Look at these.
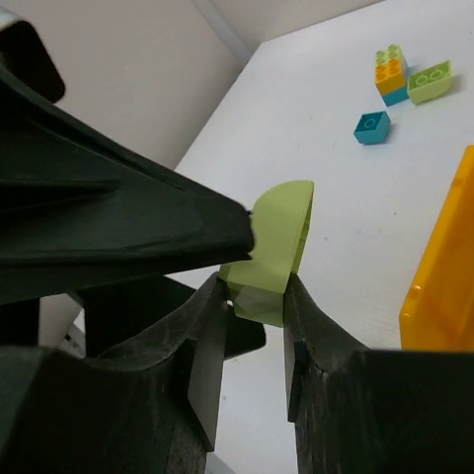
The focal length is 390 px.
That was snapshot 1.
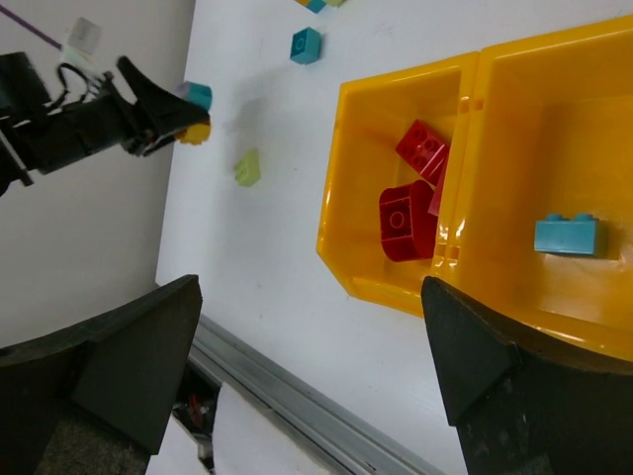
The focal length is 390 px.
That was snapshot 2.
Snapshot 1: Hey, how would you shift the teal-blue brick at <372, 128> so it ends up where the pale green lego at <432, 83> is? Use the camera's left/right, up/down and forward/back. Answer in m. Right 0.060 m / up 0.044 m / back 0.024 m.
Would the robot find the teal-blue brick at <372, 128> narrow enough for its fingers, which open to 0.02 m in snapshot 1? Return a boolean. False
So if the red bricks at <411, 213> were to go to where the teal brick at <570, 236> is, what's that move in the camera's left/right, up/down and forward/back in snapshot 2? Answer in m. Right 0.077 m / down 0.018 m / back 0.073 m.
